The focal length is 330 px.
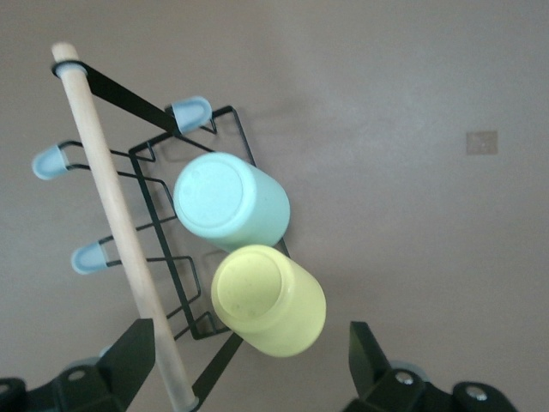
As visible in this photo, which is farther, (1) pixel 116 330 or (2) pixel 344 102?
(1) pixel 116 330

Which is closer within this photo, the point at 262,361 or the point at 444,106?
the point at 444,106

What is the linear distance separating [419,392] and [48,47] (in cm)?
50.4

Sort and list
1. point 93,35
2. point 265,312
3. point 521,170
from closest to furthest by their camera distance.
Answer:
point 265,312 → point 521,170 → point 93,35

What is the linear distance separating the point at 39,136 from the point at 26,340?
0.253 m

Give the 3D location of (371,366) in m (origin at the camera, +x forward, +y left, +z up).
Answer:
(0.114, -0.033, -0.055)

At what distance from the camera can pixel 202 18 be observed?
1.212ft

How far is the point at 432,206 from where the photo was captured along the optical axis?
0.336 meters

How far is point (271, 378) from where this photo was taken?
36.4cm

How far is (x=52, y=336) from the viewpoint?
0.403 meters

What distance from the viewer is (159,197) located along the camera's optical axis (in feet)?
1.244

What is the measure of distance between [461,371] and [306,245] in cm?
20.1

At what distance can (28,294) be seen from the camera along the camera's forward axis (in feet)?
1.335

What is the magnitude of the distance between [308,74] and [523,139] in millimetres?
224

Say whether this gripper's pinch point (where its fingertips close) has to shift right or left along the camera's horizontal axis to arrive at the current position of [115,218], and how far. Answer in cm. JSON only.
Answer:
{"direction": "left", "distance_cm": 8.4}

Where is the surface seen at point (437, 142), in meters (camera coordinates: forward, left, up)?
(0.335, -0.163, 0.066)

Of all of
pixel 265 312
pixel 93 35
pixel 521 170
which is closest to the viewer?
pixel 265 312

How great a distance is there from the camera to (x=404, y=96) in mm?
339

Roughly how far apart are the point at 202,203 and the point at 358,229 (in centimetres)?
19.8

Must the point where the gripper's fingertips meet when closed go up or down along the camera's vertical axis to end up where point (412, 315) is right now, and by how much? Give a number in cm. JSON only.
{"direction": "down", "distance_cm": 5.2}

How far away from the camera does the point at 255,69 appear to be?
36.2 cm

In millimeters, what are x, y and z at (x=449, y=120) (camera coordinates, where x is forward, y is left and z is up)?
(333, -175, 87)

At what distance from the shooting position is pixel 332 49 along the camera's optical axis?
349 mm

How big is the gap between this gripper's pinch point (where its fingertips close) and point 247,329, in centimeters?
2.8

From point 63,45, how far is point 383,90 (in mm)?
280

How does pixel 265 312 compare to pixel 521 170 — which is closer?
pixel 265 312

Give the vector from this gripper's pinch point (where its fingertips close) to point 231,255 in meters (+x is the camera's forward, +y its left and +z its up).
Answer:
(0.039, 0.017, 0.030)
